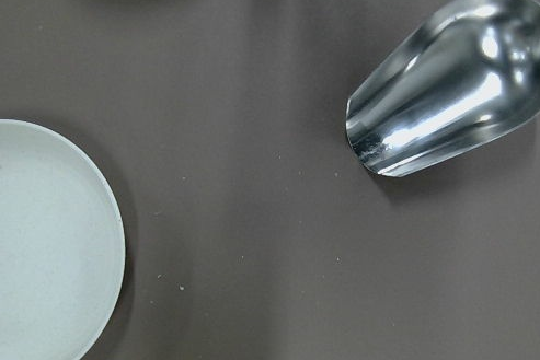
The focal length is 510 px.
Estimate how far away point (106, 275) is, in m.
0.379
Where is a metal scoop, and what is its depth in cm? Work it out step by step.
Pixel: (479, 69)
Edges: (441, 10), (537, 113)
Size in pixels = sqrt((537 - 441)^2 + (113 - 10)^2) = 141 px
Actual size: about 9.5 cm
Distance from the camera = focal length * actual size / size in pixels = 510 * 9.5 / 141 = 34.4 cm
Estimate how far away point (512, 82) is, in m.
0.346
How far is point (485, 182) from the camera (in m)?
0.368
